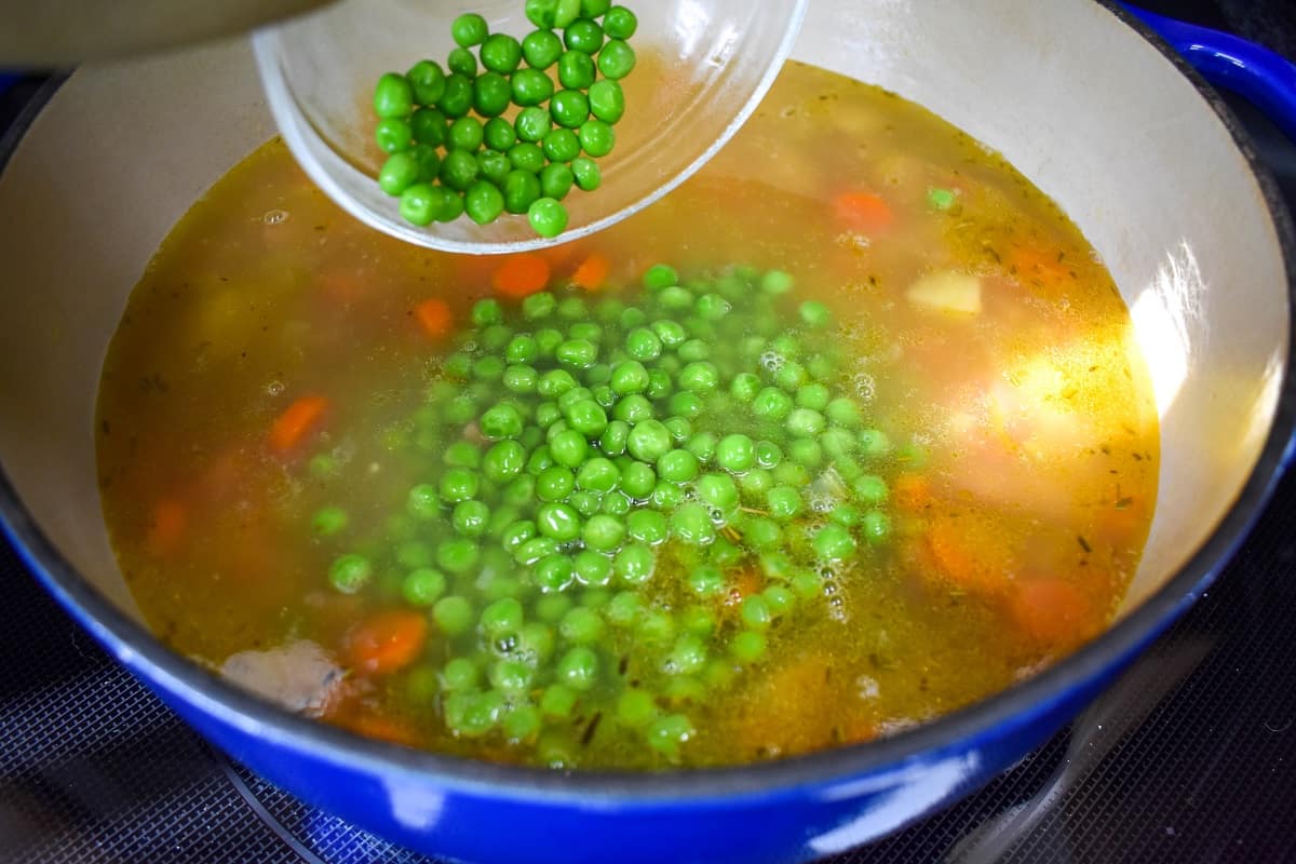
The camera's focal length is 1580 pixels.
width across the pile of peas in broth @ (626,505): 112 mm.
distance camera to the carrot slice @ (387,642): 301 mm.
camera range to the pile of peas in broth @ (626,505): 326 mm.
